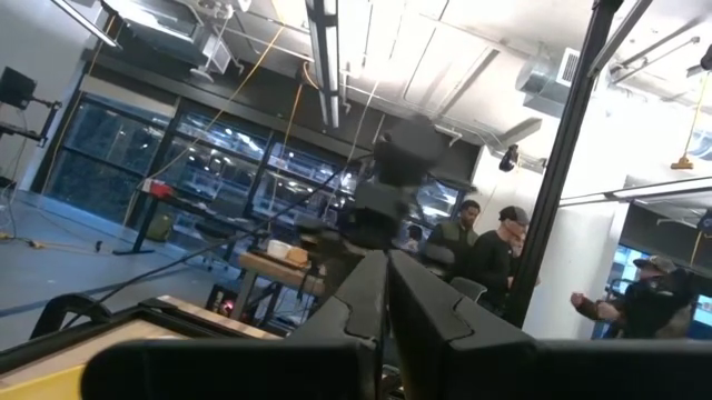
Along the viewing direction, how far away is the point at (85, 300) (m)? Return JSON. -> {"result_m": 0.61}
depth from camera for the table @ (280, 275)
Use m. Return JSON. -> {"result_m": 2.21}
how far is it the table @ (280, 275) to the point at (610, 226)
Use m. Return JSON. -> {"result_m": 3.17}
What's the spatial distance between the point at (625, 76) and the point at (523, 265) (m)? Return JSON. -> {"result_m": 2.66}
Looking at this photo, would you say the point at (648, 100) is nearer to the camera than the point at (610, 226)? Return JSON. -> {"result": true}
